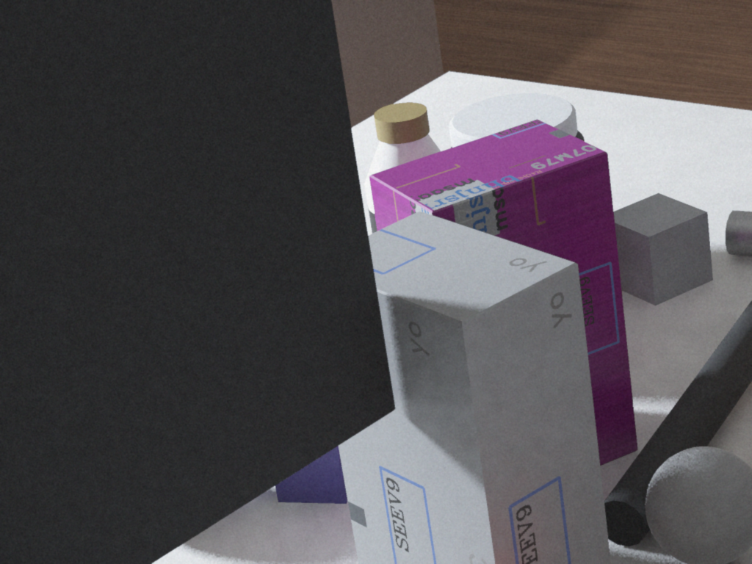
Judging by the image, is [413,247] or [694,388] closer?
[413,247]

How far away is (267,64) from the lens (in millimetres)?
798

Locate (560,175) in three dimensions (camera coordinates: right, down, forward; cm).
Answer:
(8.6, -5.0, 97.6)

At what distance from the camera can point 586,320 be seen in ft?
3.32

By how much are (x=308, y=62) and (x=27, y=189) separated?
0.14 metres

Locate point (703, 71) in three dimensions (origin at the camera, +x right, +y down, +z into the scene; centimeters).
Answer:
(54.1, -34.8, 345.3)

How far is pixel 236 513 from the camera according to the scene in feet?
3.46

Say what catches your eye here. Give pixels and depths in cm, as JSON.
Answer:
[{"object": "cube", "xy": [662, 248], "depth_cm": 118.7}]

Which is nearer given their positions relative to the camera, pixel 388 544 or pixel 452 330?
pixel 452 330

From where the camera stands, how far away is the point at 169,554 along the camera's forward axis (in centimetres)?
102.8

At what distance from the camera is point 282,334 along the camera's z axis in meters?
0.83

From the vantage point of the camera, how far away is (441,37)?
12.480 ft

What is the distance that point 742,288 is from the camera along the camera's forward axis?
120.1cm

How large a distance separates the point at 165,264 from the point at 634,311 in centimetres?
47.2

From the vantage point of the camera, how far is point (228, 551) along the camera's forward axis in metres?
1.02

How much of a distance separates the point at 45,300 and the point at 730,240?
58.4cm

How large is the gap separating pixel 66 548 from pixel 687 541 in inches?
11.63

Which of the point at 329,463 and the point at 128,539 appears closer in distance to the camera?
the point at 128,539
